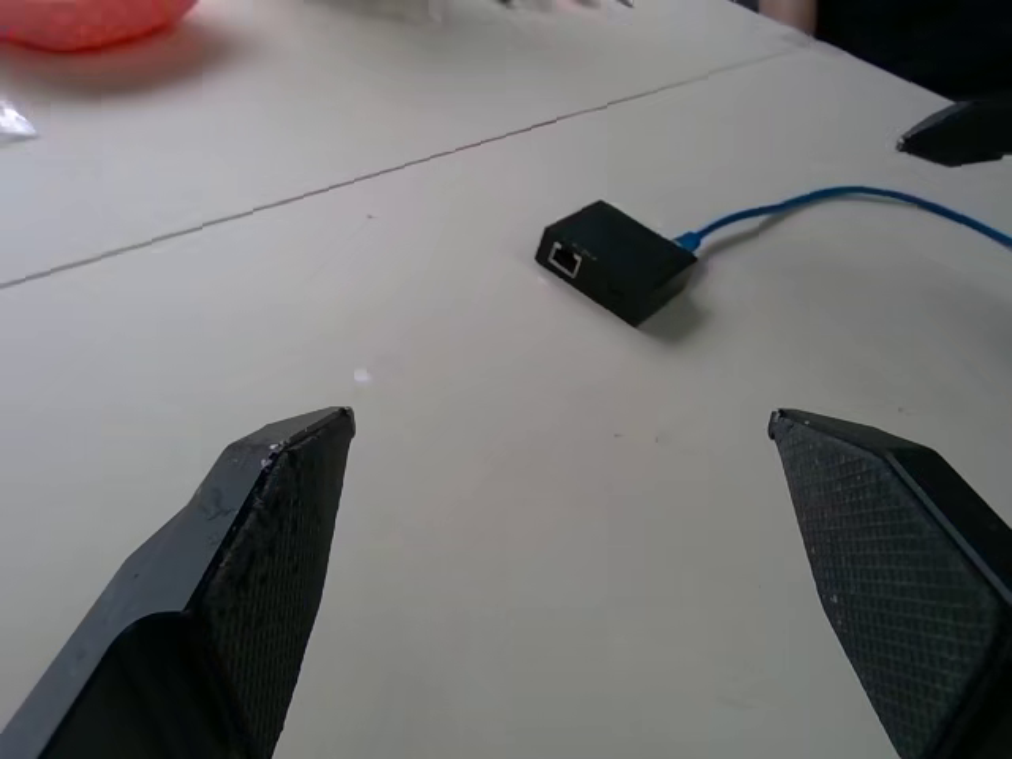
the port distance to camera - 27.0 centimetres
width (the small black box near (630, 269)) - 5.9 centimetres
